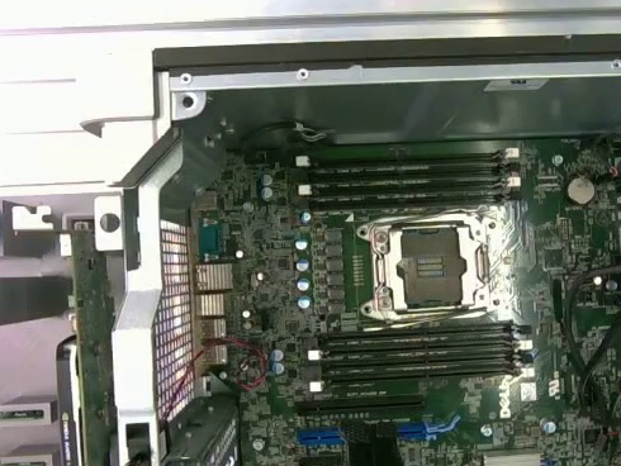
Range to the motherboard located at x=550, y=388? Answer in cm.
34.8 cm

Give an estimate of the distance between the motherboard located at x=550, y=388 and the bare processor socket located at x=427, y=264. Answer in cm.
12.9 cm

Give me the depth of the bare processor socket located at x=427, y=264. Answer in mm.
355 mm

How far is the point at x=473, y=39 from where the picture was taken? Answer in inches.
8.4 in

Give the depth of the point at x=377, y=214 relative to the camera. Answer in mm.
361 mm

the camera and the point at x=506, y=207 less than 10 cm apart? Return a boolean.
false

